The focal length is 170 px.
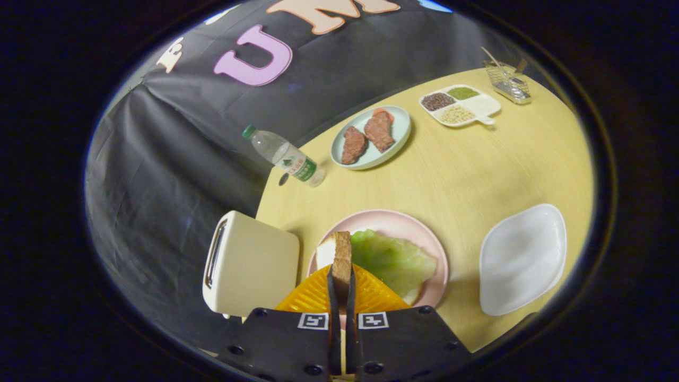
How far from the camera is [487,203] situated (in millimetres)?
170

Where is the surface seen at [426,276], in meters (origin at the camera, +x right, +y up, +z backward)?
(0.093, -0.102, -0.163)

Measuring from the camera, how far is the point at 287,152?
1.129 feet

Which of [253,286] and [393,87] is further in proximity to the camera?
[393,87]

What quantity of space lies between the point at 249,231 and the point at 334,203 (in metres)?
0.18

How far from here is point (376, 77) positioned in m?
0.43

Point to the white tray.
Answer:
(522, 258)

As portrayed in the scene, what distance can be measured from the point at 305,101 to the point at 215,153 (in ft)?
1.59

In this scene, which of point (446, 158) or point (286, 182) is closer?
point (446, 158)

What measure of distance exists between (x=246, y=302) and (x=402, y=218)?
0.29 m

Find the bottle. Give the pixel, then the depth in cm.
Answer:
(284,156), 34.3 cm

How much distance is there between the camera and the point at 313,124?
62.3 cm

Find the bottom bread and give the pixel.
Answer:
(324,252)

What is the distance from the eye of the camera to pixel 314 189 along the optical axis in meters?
0.43

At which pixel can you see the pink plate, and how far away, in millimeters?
(395,220), 233 millimeters

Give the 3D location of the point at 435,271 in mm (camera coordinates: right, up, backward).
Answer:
(104, -97, -163)

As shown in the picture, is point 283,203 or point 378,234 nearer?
point 378,234

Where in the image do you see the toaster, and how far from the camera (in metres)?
(250, 265), 0.242 metres

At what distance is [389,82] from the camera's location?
0.44 metres

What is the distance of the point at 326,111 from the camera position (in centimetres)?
57.3

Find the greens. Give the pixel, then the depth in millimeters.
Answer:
(393, 258), 191 millimeters

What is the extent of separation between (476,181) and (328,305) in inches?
9.57

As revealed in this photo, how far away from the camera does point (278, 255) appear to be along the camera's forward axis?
294 millimetres
